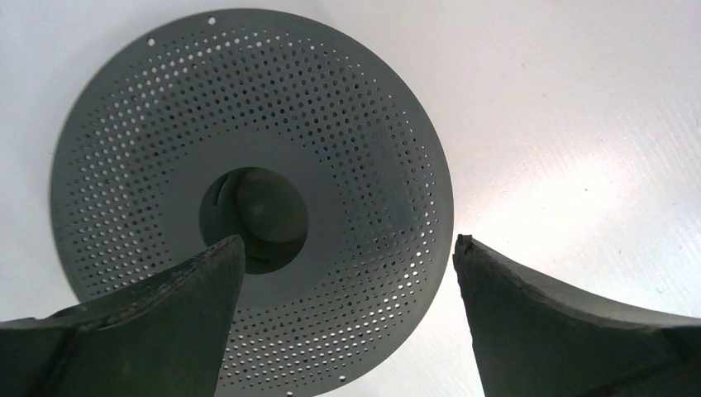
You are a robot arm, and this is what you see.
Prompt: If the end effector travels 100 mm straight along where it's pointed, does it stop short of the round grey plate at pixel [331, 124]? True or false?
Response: False.

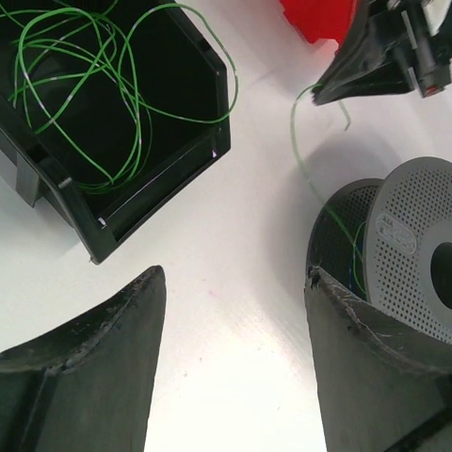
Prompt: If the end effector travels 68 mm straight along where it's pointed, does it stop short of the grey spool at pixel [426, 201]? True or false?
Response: True.

